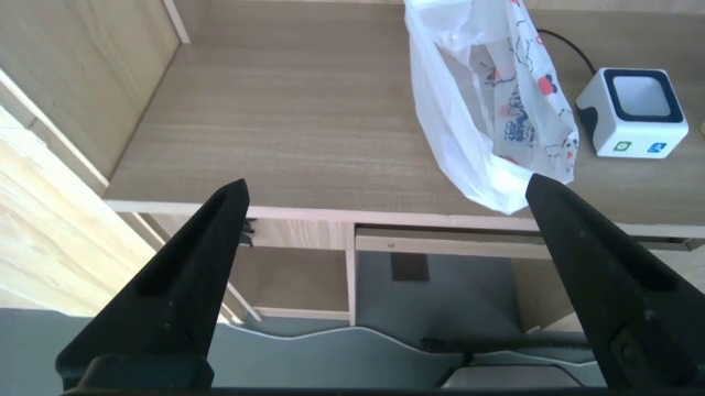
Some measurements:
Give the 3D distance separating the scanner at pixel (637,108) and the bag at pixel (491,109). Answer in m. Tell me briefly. Around 0.175 metres, point to point.
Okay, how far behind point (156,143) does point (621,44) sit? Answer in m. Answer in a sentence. Point (621,44) sits 0.131 metres further back.
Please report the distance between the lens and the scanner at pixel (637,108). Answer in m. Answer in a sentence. The scanner at pixel (637,108) sits about 0.463 metres away.
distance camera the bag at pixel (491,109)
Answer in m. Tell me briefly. 0.528 metres.
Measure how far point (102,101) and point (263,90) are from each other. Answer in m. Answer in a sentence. It's about 0.208 metres.
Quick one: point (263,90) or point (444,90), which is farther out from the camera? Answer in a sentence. The more distant is point (263,90).
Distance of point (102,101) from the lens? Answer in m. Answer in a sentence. It's roughly 0.451 metres from the lens.
